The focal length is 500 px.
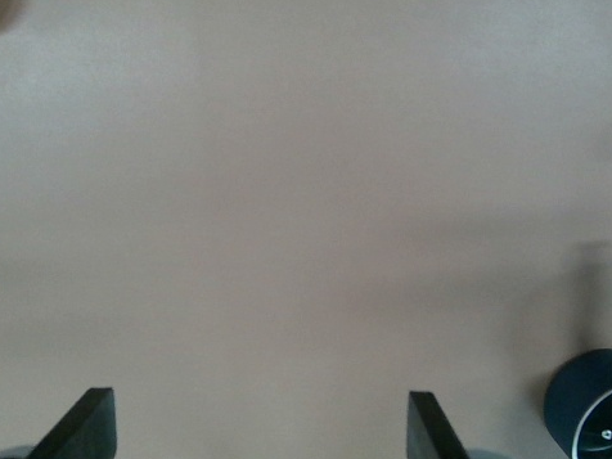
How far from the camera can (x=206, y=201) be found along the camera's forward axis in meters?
0.593

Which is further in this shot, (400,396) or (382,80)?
(400,396)

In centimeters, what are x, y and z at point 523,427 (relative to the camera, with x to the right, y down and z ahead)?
(29.8, 27.1, 68.5)

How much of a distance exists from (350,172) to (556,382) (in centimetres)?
39.1

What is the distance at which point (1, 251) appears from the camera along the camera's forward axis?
1.953 ft

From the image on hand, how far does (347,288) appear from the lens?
24.65 inches

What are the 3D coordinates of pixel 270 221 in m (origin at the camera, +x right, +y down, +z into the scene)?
(-0.043, -0.010, 0.602)

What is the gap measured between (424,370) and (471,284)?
130 millimetres

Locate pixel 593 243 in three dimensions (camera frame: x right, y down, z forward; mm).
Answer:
(361, 18, 627)

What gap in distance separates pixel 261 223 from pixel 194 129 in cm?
13.5

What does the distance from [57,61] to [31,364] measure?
379mm

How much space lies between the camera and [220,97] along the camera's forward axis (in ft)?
1.855

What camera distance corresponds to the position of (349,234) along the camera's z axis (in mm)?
610

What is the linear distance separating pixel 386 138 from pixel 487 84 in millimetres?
132

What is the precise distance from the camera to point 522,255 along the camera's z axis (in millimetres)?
626

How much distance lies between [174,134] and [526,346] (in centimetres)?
52.1

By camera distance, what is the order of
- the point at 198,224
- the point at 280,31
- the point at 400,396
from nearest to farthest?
1. the point at 280,31
2. the point at 198,224
3. the point at 400,396

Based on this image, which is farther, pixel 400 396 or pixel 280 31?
pixel 400 396

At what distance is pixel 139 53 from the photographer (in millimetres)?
550

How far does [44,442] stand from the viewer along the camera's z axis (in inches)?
4.62

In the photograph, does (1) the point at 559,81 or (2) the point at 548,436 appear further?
(2) the point at 548,436

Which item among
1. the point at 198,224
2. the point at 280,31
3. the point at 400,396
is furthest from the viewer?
the point at 400,396

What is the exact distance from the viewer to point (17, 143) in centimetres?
56.7
